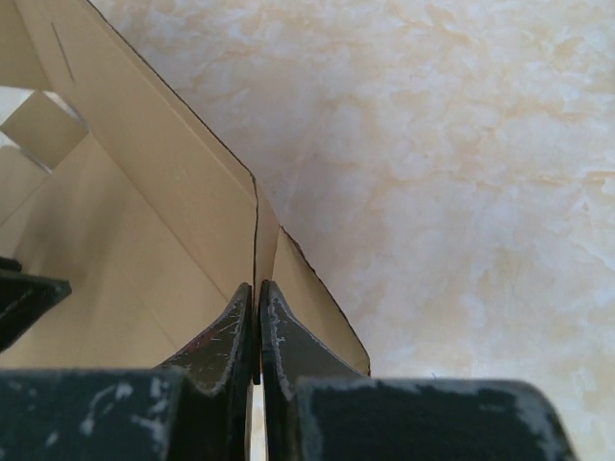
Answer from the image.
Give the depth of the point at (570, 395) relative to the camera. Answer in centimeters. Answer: 29.4 cm
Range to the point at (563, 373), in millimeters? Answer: 297 mm
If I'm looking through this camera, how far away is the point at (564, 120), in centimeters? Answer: 32.5 cm
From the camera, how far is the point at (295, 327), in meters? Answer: 0.101 m
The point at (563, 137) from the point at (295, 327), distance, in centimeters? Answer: 30.7 cm
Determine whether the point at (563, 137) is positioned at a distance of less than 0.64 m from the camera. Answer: yes
